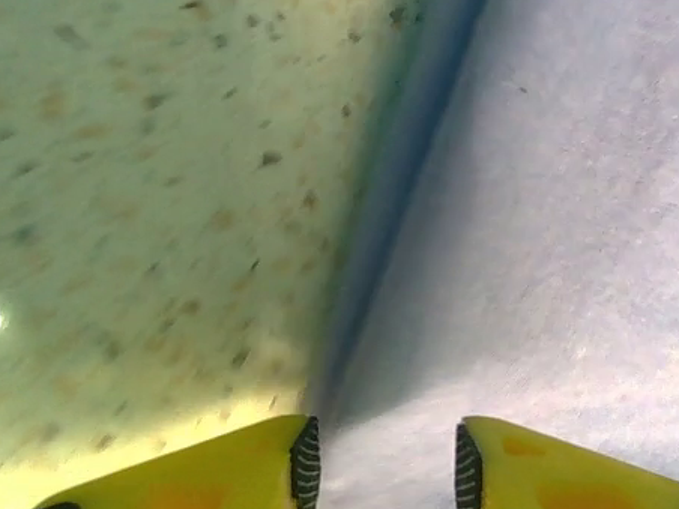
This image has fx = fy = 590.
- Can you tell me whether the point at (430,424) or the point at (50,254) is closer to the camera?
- The point at (50,254).
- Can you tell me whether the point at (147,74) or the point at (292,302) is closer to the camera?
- The point at (147,74).
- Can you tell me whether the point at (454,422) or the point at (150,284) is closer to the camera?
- The point at (150,284).
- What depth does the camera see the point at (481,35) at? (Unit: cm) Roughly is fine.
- 9 centimetres.
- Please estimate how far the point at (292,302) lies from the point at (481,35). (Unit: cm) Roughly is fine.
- 5 centimetres.
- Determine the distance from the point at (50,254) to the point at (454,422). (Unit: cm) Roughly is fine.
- 8 centimetres.
